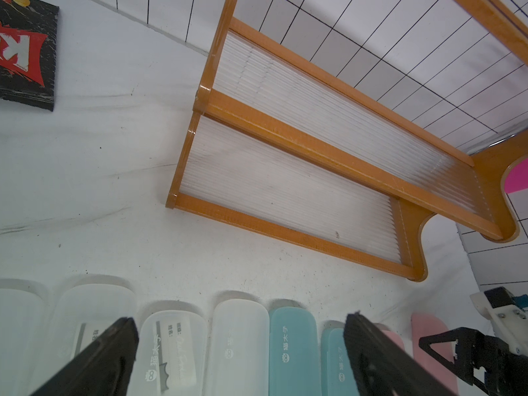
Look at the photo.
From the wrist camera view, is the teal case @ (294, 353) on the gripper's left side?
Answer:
no
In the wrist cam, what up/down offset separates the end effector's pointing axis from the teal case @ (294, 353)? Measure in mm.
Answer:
down: 218 mm
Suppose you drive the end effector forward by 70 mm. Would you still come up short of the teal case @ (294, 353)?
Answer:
yes
